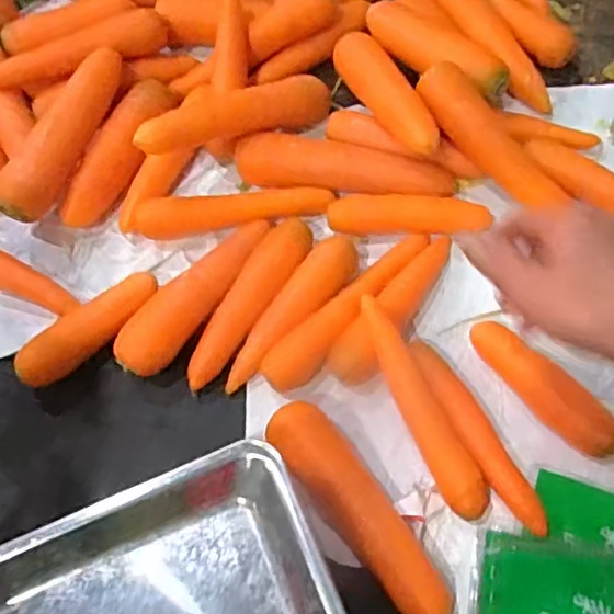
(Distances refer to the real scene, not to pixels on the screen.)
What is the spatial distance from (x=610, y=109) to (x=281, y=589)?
1.545 ft

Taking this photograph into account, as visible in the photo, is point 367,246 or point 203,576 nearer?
point 203,576

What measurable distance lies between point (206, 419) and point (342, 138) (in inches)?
9.79

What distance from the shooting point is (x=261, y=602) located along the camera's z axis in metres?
0.345

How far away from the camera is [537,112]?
1.852 ft

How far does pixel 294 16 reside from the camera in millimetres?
582

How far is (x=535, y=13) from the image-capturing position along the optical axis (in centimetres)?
57.7

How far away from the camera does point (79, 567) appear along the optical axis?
0.360 m

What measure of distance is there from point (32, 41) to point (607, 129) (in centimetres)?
49.5

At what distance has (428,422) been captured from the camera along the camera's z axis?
446mm

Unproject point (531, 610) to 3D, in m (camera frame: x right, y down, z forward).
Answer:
(0.142, 0.192, 0.414)

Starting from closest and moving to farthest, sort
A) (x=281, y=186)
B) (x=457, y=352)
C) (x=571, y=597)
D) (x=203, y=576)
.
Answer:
(x=203, y=576) → (x=571, y=597) → (x=457, y=352) → (x=281, y=186)

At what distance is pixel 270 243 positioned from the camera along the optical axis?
0.515m

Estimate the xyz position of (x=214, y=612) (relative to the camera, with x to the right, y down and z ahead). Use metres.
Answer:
(-0.048, 0.160, 0.347)

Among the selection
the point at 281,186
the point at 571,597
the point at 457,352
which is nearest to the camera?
the point at 571,597

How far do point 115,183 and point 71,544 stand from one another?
12.14 inches

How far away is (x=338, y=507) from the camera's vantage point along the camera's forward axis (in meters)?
0.434

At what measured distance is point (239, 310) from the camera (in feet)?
1.644

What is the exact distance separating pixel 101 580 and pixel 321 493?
0.146 metres

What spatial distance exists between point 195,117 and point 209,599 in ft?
1.089

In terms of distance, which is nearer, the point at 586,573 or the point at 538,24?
the point at 586,573

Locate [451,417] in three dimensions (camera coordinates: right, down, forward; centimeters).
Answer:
(9.7, 7.4, 44.4)
